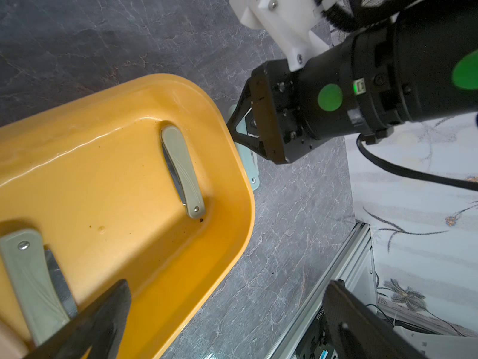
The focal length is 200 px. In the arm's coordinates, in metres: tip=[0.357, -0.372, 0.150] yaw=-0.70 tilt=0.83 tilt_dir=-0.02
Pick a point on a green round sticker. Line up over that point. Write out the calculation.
Green round sticker: pixel (330, 97)
Spot straight below the gripper: (137, 235)
Offset right in the image ~ 0.068 m
Offset up in the image ~ 0.096 m
Image right, in the arm's axes = (cos(yaw), sin(yaw)) = (cos(-0.70), sin(-0.70)) = (0.765, -0.644)
Image up, in the arm's axes = (-sin(yaw), cos(yaw)) = (0.644, 0.765)
Move = offset right * image right + offset up * image up = 0.068 * (0.765, -0.644) + 0.096 * (0.644, 0.765) = (0.114, 0.030) m
Goal = tip + move = (0.357, -0.372) + (0.114, 0.030) = (0.471, -0.342) m
Distance to move = sqrt(0.114**2 + 0.030**2) = 0.118 m
Lined up before moving (within 0.02 m)? 0.118 >= 0.02, so no
